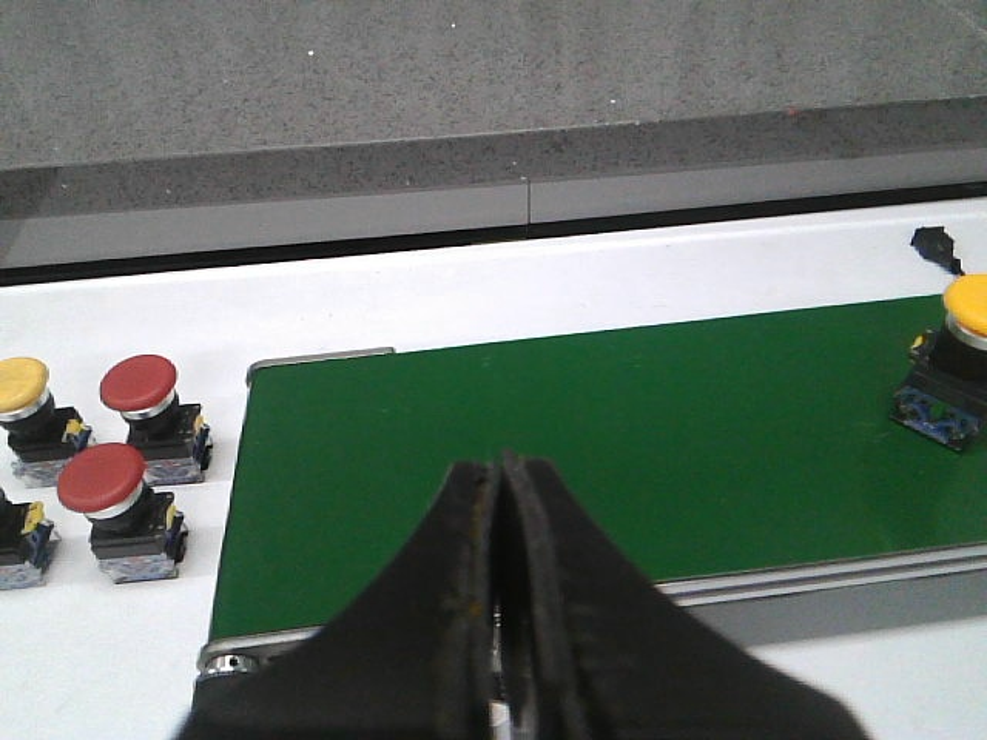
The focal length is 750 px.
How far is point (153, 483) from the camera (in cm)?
43.1
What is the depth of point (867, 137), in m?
0.560
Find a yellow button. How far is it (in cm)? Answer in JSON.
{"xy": [22, 373], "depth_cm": 39.9}
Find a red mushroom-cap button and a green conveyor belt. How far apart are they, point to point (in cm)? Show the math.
Red mushroom-cap button: pixel (139, 381), depth ≈ 39.3 cm
Green conveyor belt: pixel (728, 446), depth ≈ 35.7 cm
Offset in the image plane ≈ 29.5 cm
Depth offset = 39.3 − 35.7 = 3.6 cm
Distance = √(offset in the image plane² + depth offset²) = √(29.5² + 3.6²) = 29.7 cm
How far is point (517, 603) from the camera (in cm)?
9.7
